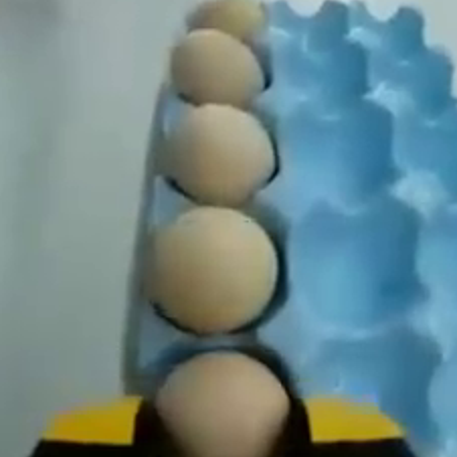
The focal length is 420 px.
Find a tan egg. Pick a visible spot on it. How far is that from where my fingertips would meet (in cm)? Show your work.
Where the fingertips would meet: at (257, 372), depth: about 12.8 cm
Tan egg: at (213, 259), depth: about 12.1 cm
Forward = object depth - fingertip depth = 12.1 - 12.8 = -0.7 cm
Right of the fingertips: about -1.4 cm
Down from the fingertips: about -3.8 cm
Total distance = sqrt(forward^2 + right^2 + down^2) = sqrt((-0.7)^2 + (-1.4)^2 + (-3.8)^2) = 4.1 cm
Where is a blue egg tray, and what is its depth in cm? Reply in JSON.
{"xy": [403, 310], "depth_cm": 12.9}
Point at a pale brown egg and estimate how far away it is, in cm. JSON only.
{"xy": [231, 15], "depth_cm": 19.9}
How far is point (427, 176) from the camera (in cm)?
14.8
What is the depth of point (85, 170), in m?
0.205
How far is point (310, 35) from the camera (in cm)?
22.1
